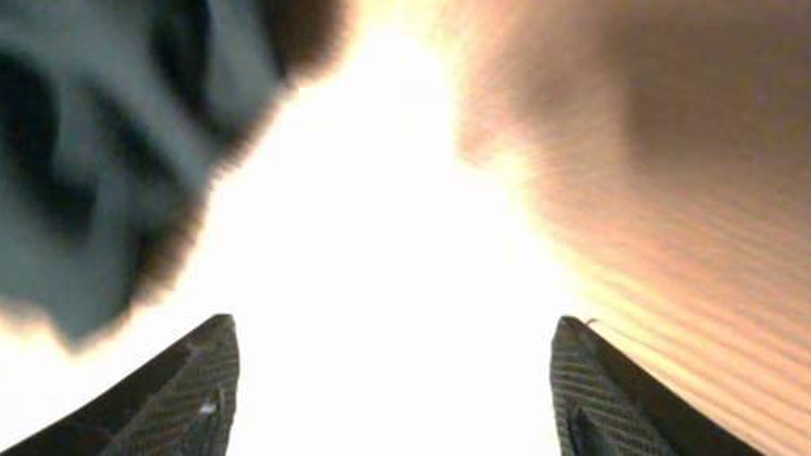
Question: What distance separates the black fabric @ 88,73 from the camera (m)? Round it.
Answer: Depth: 0.18 meters.

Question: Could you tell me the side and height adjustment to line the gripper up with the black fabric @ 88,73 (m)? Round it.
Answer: Approximately 0.11 meters to the left and 0.03 meters up.

